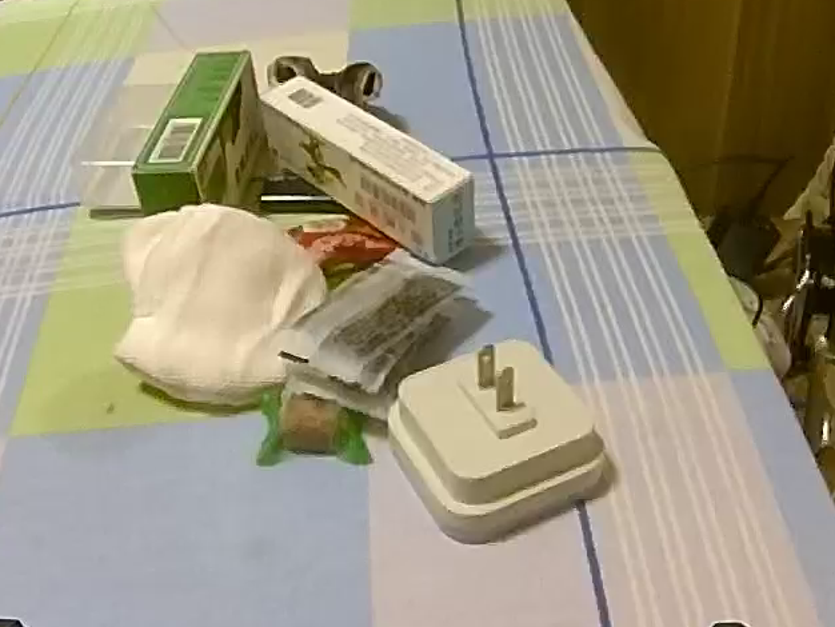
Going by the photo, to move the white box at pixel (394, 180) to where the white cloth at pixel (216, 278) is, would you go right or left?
Left.

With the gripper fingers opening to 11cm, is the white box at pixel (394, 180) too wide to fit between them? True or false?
False.

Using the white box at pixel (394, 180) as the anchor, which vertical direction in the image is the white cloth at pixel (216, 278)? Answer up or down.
Down.

